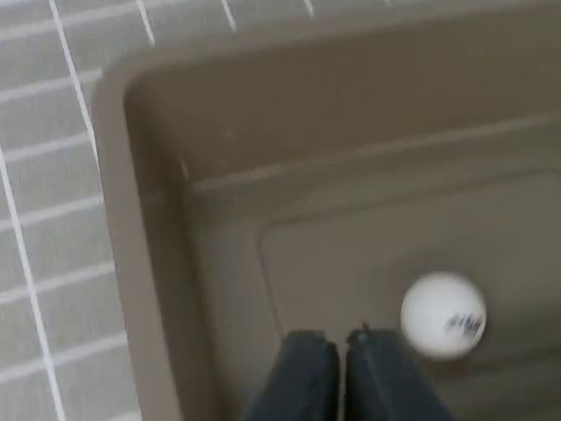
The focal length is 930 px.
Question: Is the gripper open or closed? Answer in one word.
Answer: Closed

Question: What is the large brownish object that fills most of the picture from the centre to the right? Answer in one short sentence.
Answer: It is an open bin or tray with raised sides.

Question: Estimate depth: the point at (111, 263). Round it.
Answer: 18 in

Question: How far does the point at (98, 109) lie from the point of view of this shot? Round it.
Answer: 16 in

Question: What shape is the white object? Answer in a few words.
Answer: Round, like a sphere.

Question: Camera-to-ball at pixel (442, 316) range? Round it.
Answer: 18 in

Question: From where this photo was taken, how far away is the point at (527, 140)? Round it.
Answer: 20 in

